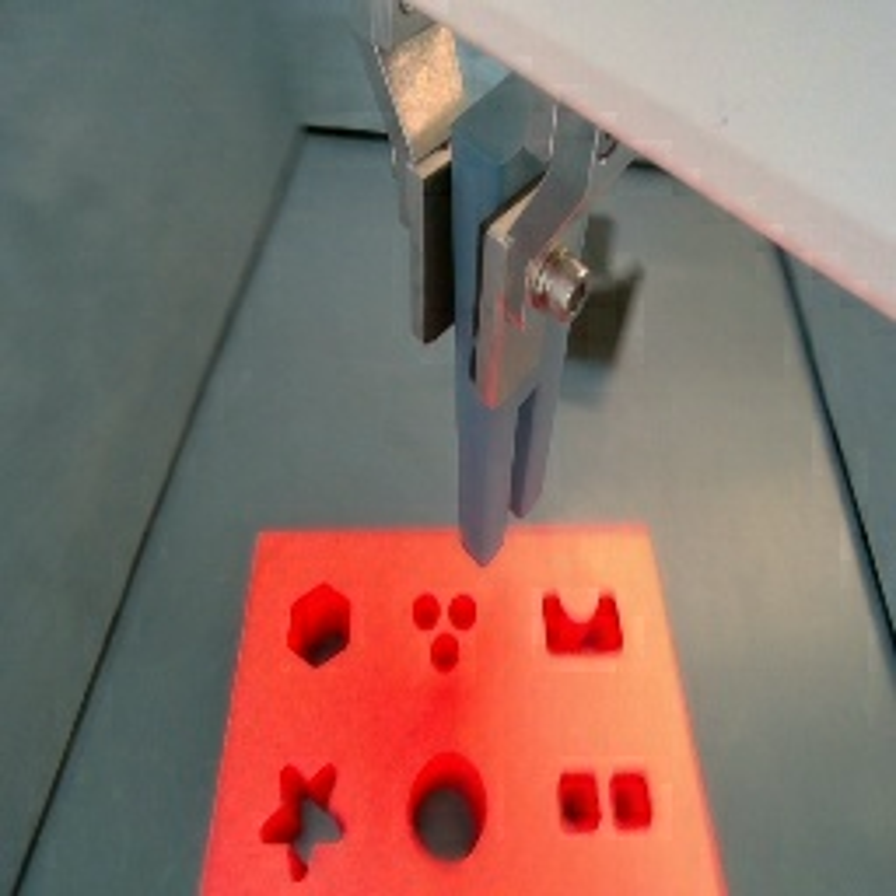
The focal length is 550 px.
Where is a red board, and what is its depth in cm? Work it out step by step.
Location: (379, 673)
Endpoints: (232, 712), (684, 712)
Span in pixels = 684 - 232 = 452 px
True span ~ 22.7 cm
Depth = focal length * true span / span in pixels = 550 * 22.7 / 452 = 27.6 cm
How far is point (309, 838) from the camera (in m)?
0.287
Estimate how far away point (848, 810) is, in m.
0.303
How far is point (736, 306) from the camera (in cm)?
49.0
